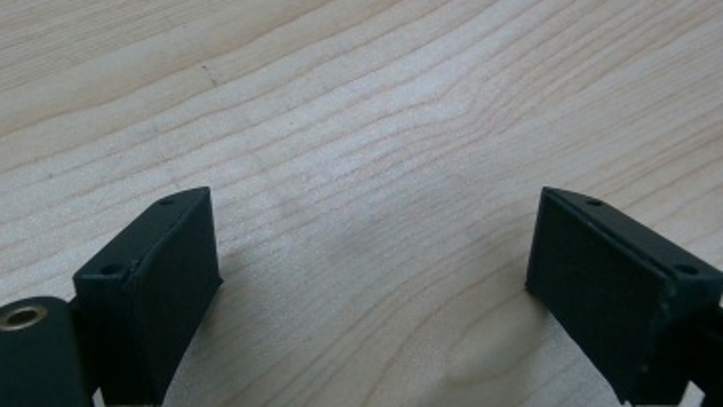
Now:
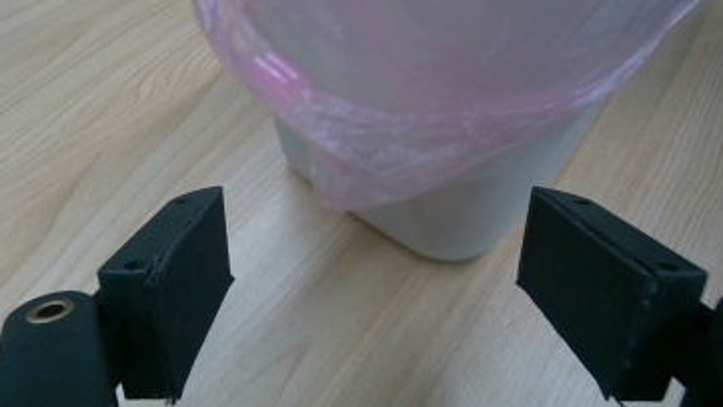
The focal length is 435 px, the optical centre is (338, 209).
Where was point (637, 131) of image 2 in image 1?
out of view
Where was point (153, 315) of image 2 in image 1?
on the gripper
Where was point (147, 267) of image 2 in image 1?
on the gripper
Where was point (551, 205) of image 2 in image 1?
on the gripper
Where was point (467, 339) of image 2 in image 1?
out of view
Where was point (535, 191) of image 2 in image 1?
on the gripper
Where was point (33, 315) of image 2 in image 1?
on the gripper
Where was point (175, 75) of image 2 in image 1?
out of view
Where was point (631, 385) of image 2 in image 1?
on the gripper
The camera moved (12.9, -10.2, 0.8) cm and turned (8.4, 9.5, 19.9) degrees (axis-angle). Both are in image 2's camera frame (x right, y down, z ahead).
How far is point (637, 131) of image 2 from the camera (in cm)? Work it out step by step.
Same point in image 1: out of view, so can't triangulate
Estimated depth ≈ 19.6 cm
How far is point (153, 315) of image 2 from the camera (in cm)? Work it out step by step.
Same point in image 1: it moves with the camera, so can't triangulate
Estimated depth ≈ 7.0 cm
